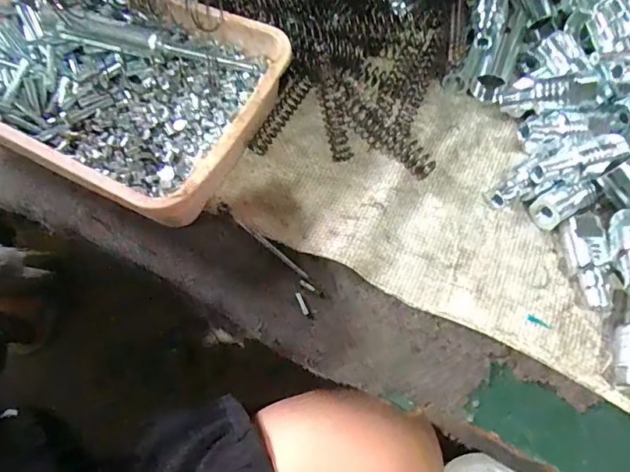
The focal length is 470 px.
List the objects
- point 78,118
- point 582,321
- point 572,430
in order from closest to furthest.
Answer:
1. point 572,430
2. point 582,321
3. point 78,118

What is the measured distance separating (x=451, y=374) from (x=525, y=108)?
16.8 cm

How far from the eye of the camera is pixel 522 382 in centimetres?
24.3

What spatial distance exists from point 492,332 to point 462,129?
0.135 metres

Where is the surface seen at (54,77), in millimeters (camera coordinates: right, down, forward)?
(-165, -101, 297)

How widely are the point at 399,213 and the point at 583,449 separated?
148 mm

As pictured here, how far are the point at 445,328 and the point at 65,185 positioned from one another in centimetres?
24.1

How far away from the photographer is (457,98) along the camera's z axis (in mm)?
325

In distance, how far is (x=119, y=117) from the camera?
0.290 m

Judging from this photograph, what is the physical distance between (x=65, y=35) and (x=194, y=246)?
16.2cm

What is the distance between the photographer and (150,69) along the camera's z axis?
303 millimetres

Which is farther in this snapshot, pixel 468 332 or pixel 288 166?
pixel 288 166

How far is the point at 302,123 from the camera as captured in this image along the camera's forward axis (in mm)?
313

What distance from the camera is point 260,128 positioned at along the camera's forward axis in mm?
299

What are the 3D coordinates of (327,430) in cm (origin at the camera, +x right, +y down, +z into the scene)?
(0.8, 12.6, 30.6)

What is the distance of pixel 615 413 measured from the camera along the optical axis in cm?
23.9

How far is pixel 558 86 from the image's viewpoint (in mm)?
279

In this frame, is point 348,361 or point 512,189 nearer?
point 348,361

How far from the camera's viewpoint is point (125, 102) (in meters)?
0.296

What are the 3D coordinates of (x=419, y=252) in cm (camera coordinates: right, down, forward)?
(6.0, 1.0, 27.3)

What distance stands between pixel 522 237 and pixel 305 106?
0.160 meters

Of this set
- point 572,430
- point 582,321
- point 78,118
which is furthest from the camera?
point 78,118

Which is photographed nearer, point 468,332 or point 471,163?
point 468,332
